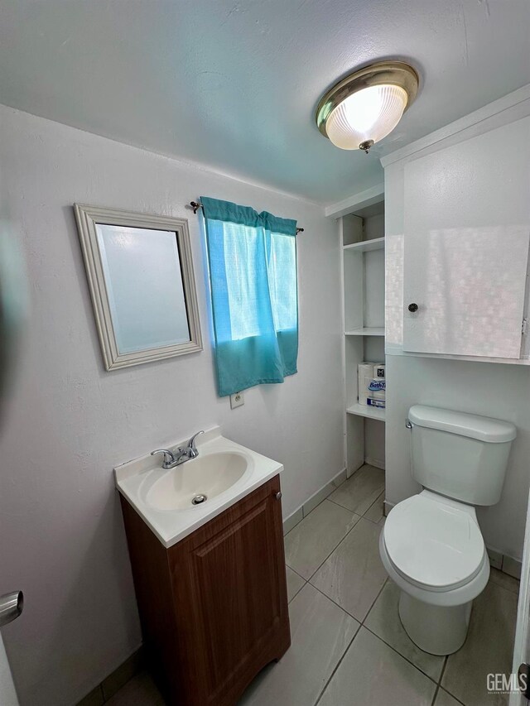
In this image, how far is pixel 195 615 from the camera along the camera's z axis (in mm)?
884

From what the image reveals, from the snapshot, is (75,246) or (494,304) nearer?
(75,246)

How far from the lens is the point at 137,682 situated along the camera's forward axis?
117 centimetres

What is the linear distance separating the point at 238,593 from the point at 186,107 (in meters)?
1.71

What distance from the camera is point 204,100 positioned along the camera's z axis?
2.92 feet

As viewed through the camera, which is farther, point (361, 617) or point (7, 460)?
point (361, 617)

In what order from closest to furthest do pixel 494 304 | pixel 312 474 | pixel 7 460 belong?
pixel 7 460 → pixel 494 304 → pixel 312 474

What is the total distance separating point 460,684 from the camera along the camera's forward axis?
3.50ft

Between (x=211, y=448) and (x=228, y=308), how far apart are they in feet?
2.29

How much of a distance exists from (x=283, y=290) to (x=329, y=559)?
1.64 metres

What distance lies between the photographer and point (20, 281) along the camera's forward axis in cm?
88

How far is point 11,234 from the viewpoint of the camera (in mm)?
860

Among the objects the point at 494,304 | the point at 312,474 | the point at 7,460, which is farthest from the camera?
the point at 312,474

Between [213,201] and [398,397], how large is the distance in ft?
5.07

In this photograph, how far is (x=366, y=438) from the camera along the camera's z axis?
8.16 feet

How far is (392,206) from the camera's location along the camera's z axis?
149 cm

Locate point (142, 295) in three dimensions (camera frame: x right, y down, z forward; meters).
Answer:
(-0.51, -0.24, 1.14)

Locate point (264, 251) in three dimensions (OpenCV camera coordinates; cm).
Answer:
(0, -56, 150)

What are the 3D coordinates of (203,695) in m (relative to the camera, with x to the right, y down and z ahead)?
(-0.21, 1.16, 0.92)

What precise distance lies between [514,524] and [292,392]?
4.44 ft

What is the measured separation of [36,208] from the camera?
0.89 m

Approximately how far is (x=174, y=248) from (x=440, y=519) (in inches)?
69.4

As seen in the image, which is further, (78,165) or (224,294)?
(224,294)
